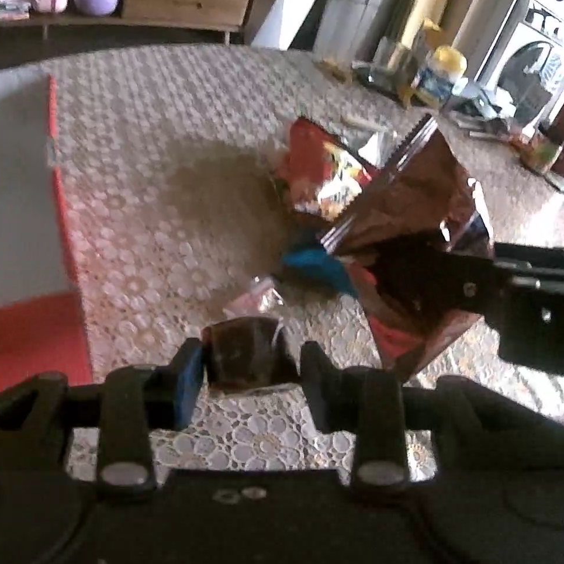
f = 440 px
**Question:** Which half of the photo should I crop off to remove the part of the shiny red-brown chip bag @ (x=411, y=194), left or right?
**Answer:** right

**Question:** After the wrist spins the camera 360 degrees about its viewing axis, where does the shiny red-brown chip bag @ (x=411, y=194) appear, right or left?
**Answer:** right

